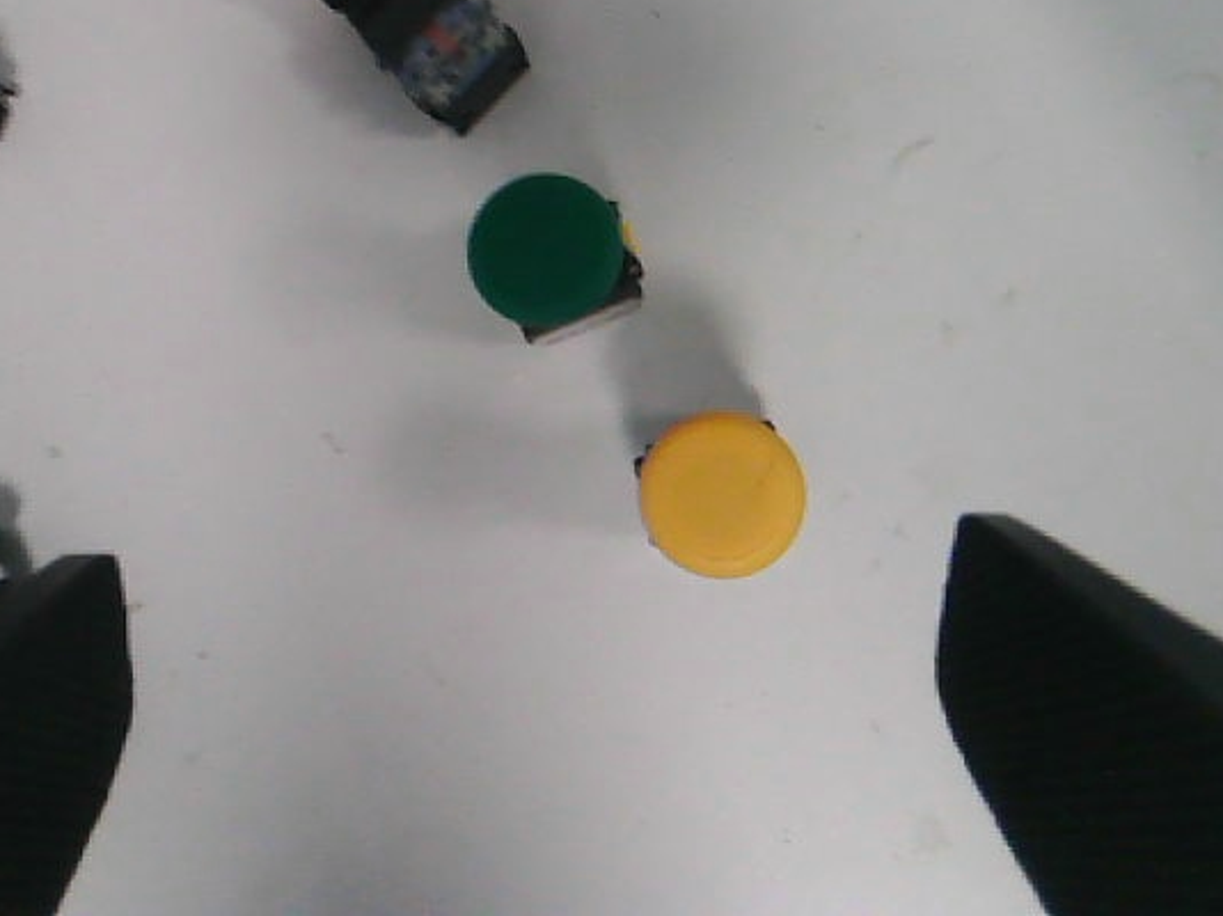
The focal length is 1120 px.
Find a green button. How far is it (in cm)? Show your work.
Location: (550, 255)
Endpoints: (519, 177), (577, 326)
Size in the image = √((577 − 519)² + (326 − 177)²) = 160 px
Real size ≈ 4.0 cm
Distance = focal length × real size ÷ size in the image = 1120 × 4.0 ÷ 160 = 28.0 cm
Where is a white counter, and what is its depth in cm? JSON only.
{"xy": [1027, 161], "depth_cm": 33.8}
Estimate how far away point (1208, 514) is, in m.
0.320
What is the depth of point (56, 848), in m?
0.084
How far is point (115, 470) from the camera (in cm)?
36.7
